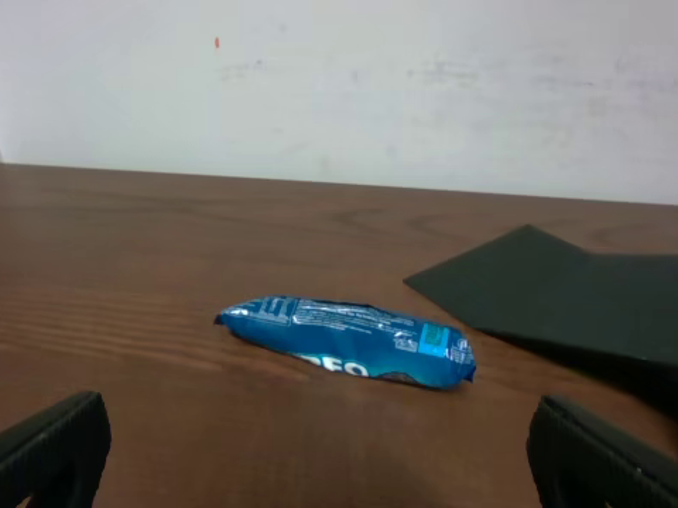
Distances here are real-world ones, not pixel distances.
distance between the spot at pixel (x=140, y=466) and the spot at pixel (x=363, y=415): 5.4 inches
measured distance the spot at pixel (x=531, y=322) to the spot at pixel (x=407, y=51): 13.6 inches
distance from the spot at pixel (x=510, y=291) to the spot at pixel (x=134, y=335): 12.6 inches
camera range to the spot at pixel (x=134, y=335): 13.8 inches
